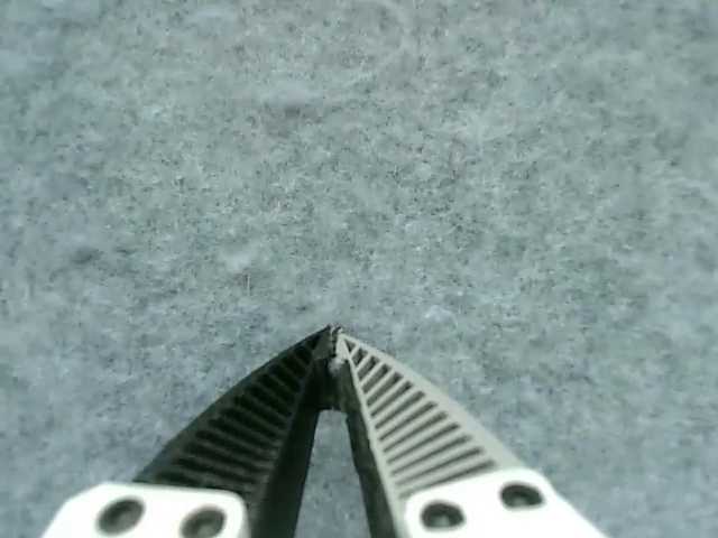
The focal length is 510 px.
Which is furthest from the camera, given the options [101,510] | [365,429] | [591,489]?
[591,489]

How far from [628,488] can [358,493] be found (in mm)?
68

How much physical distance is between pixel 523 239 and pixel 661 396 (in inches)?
2.04

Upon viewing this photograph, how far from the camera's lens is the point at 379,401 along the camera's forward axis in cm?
9.8

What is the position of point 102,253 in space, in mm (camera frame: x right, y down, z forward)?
(-75, -4, 150)

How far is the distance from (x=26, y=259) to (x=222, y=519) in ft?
0.40

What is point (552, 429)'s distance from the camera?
13.0 centimetres

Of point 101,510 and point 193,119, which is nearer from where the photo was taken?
point 101,510

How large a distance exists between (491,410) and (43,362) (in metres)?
0.13

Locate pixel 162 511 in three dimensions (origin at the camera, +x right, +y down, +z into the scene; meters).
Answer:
(-0.027, 0.033, 0.069)

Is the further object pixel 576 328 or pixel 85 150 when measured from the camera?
pixel 85 150

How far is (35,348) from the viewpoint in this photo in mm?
149

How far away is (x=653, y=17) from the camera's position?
0.14m

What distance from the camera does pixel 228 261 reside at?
14.5cm

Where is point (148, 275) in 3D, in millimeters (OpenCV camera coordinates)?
(-61, 2, 148)

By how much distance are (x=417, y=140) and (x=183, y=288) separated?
79 millimetres

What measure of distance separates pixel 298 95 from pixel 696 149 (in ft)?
0.36

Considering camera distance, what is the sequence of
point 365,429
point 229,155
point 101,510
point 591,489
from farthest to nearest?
point 229,155 > point 591,489 > point 365,429 > point 101,510

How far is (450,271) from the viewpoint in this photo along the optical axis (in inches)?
5.41

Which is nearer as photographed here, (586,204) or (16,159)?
(586,204)

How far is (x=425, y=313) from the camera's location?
137 mm

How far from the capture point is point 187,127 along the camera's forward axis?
0.494 feet

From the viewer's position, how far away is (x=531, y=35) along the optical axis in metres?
0.14
